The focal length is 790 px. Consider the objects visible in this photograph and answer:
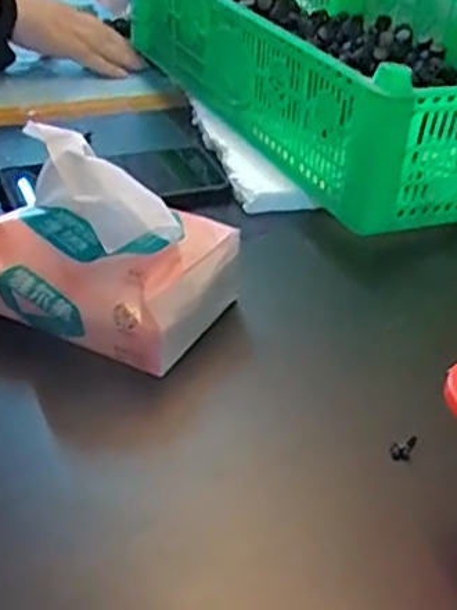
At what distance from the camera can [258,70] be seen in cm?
65.8

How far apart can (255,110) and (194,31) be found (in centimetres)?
12.8

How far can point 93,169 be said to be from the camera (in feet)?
1.43

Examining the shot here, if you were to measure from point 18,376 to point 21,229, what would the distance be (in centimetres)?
8.4

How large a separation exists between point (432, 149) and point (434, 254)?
0.07m

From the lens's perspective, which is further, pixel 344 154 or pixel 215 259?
pixel 344 154

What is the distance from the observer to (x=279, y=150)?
2.144 ft

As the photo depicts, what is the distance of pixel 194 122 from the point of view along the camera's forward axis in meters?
0.74

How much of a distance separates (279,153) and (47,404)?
0.31 meters

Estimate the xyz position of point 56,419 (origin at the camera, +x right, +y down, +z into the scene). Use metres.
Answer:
(-0.097, 0.065, 0.446)

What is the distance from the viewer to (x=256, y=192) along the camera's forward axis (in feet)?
1.98

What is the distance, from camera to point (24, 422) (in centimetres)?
44.4

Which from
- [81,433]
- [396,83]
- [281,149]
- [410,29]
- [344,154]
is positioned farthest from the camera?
[410,29]

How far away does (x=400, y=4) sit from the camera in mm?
884

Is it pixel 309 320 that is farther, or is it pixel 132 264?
pixel 309 320

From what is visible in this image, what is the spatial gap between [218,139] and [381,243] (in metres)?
0.18

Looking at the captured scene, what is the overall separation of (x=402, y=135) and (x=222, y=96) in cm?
25.2

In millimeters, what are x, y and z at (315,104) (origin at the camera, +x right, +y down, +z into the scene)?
(64, -146, 587)

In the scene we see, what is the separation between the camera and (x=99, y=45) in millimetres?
901

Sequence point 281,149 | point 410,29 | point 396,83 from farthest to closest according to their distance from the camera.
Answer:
point 410,29 > point 281,149 > point 396,83

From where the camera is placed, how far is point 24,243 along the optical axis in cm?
45.3

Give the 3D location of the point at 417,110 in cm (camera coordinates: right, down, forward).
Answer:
(12.3, -12.6, 52.0)

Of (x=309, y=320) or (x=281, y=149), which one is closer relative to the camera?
(x=309, y=320)
